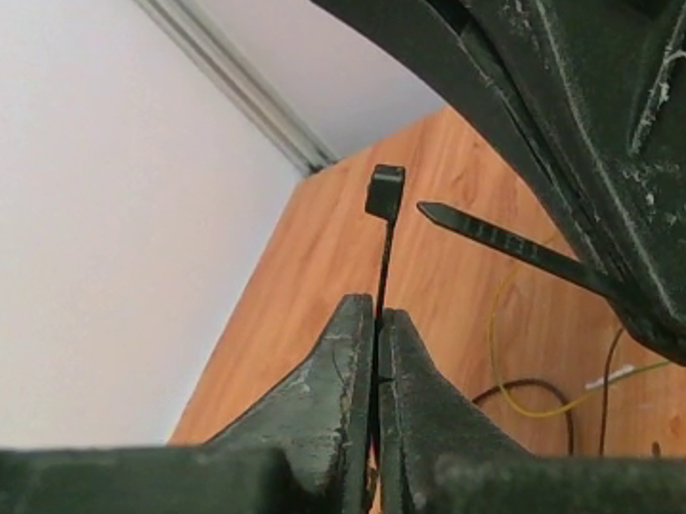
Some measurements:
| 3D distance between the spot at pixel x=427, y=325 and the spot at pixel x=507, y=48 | 0.370 m. |
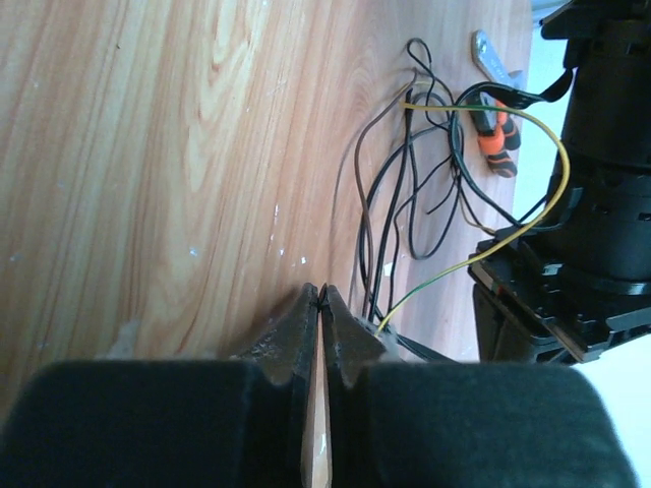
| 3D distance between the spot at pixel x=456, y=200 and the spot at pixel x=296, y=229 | 0.219 m. |
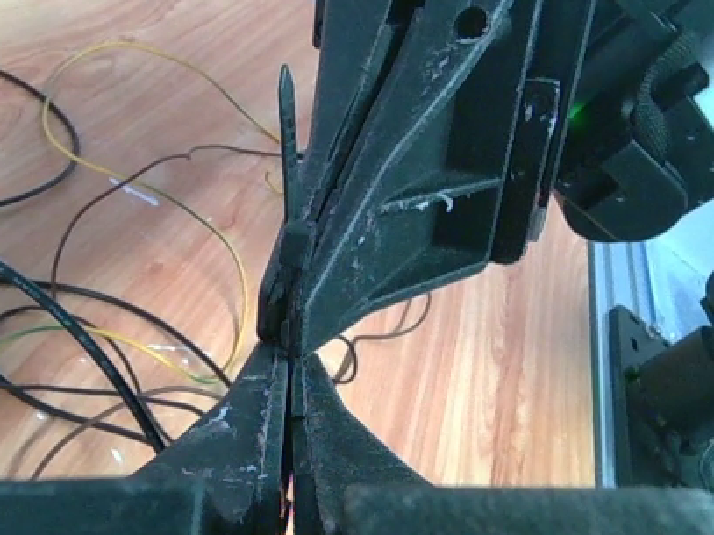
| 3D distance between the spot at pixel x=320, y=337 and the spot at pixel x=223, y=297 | 0.188 m. |
